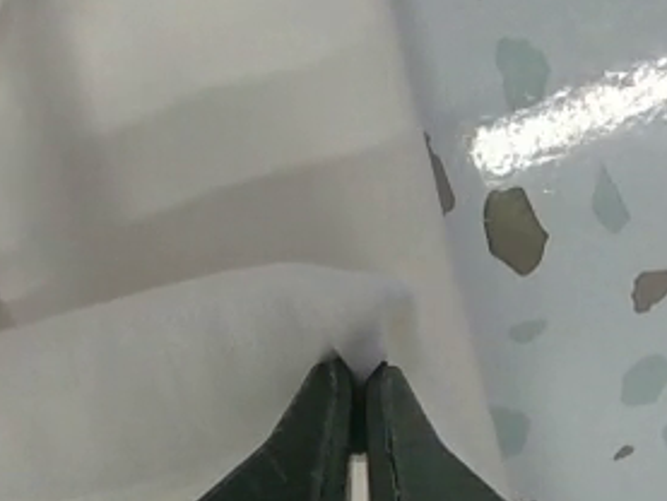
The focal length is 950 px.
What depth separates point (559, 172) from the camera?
0.194 m

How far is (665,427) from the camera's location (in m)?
0.219

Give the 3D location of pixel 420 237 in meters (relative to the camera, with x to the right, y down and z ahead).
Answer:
(0.018, -0.003, 0.197)

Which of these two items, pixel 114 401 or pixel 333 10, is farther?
pixel 333 10

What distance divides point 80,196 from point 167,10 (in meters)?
0.041

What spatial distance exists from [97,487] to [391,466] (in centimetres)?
7.9

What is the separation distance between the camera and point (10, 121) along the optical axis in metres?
0.182

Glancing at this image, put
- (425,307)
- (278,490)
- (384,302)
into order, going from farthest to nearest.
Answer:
(425,307) → (384,302) → (278,490)

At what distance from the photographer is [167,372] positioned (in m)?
0.152

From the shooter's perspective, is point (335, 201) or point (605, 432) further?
point (605, 432)

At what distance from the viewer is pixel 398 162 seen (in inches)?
7.50

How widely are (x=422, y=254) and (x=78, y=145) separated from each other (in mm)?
72

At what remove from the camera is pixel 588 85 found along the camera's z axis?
18.6 cm

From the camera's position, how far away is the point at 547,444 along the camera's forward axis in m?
0.221

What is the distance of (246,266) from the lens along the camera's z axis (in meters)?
0.197

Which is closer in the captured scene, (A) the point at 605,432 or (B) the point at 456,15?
(B) the point at 456,15

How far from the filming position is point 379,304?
0.149m

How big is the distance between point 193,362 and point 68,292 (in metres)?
0.057

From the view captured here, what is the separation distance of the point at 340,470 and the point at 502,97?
106 millimetres

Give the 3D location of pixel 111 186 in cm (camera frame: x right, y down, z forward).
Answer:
(-4.4, -1.3, 19.1)

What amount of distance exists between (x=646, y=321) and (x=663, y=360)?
11 mm

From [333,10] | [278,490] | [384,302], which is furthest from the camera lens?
[333,10]

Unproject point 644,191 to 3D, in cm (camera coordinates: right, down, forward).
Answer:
(6.5, -1.2, 19.5)
